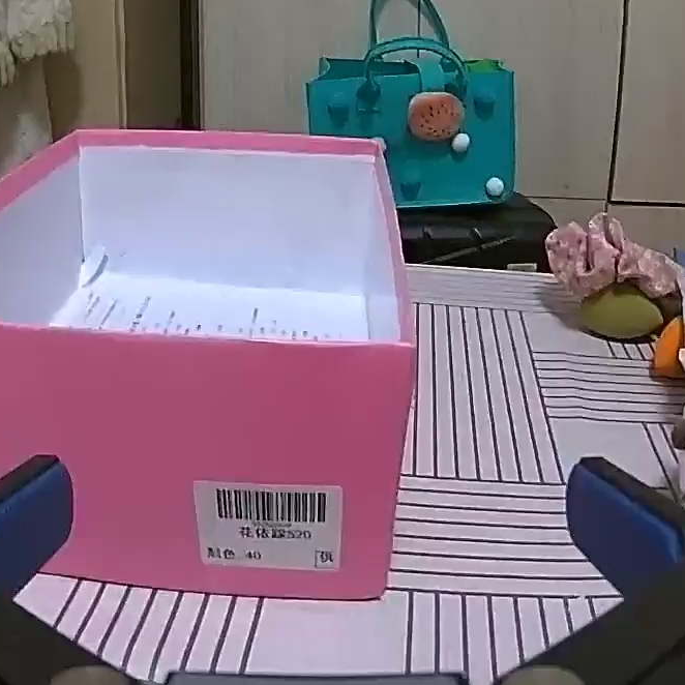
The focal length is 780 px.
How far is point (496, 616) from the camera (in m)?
0.264
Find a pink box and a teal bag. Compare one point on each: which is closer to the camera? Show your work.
Pink box: pixel (269, 408), depth ≈ 23.8 cm
Teal bag: pixel (442, 113), depth ≈ 104.5 cm
Compare the depths: 23.8 < 104.5
Closer to the camera: pink box
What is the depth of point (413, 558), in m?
0.296
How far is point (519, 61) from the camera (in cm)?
120.8
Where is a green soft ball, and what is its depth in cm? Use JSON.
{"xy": [614, 314], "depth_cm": 47.1}
